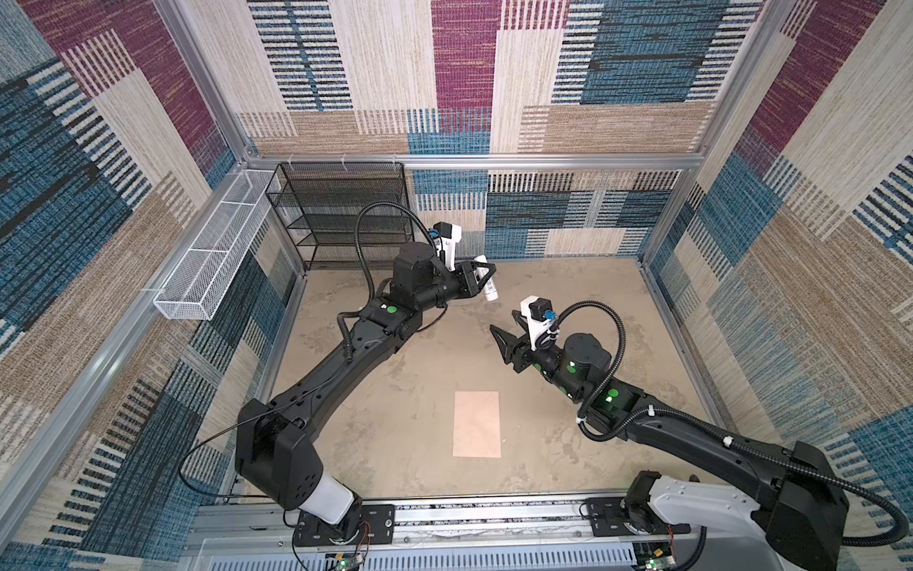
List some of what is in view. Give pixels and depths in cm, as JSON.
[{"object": "pale pink open envelope", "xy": [476, 427], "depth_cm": 88.2}]
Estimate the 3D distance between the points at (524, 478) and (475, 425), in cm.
16.0
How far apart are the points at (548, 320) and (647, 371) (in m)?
0.530
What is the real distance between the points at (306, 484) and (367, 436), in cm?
41.4
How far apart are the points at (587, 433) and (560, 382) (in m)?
0.088
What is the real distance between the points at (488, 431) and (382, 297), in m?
0.457
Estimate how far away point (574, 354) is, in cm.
54.7
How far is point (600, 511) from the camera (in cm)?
75.3
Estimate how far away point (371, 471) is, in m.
0.817
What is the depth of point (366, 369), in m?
0.532
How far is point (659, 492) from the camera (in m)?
0.631
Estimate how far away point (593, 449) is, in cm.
84.3
